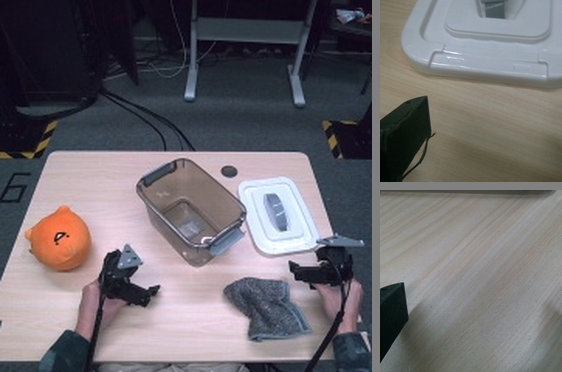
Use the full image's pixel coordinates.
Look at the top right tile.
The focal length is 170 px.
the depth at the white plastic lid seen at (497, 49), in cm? 14.2
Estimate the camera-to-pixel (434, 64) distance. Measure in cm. 13.8
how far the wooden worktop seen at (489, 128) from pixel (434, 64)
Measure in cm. 6.8
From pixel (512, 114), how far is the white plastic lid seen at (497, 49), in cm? 5.9
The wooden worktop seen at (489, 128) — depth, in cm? 11.9
